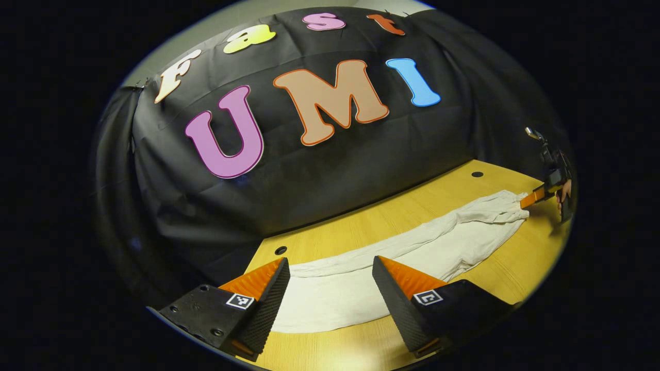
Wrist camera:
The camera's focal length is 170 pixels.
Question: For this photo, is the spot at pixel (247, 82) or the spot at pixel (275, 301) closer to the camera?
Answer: the spot at pixel (275, 301)

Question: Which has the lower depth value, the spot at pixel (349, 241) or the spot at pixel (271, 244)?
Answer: the spot at pixel (349, 241)

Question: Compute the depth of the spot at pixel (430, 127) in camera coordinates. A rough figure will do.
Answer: 19 inches

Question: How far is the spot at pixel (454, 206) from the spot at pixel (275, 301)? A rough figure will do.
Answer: 20 inches

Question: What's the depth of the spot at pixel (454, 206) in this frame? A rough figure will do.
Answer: 16 inches

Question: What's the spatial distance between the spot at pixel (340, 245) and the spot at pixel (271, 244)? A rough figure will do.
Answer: 12 inches

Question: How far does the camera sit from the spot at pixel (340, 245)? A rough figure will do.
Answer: 19 inches

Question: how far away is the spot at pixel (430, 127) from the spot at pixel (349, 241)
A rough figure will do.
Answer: 22 inches

